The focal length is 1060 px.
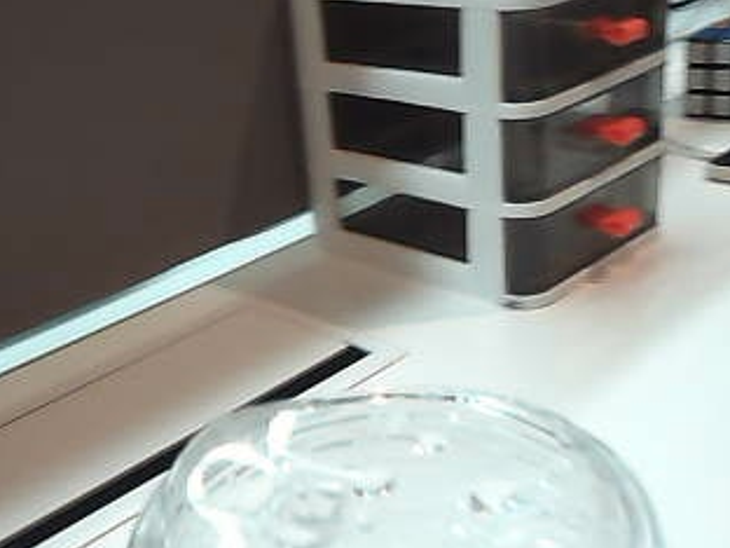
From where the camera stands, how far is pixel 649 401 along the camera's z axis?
0.45 meters

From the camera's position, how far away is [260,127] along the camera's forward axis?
0.59m

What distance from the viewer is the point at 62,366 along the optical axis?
519mm

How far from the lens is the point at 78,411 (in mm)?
476

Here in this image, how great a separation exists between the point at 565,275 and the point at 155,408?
0.715ft

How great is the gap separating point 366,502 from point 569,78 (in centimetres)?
35.9

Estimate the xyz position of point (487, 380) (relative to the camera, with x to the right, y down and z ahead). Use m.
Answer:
(0.054, 0.047, 0.472)

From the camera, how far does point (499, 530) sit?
0.19 m

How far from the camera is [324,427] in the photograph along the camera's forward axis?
210 millimetres

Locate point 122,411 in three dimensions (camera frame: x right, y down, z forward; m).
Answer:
(-0.109, 0.062, 0.473)

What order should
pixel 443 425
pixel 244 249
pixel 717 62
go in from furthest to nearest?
1. pixel 717 62
2. pixel 244 249
3. pixel 443 425

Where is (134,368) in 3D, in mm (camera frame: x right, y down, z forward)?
(-112, 46, 510)

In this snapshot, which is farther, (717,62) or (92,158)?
(717,62)

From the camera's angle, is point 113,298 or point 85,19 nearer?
point 85,19

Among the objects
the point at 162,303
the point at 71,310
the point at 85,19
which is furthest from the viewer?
the point at 162,303

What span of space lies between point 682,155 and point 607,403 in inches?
13.02

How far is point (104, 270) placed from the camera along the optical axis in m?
0.54

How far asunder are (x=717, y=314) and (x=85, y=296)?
1.015ft

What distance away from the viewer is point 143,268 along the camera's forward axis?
55.5 cm

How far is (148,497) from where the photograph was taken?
0.41 metres

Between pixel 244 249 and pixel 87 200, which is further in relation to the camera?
pixel 244 249

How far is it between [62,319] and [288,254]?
149mm

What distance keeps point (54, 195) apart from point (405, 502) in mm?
354
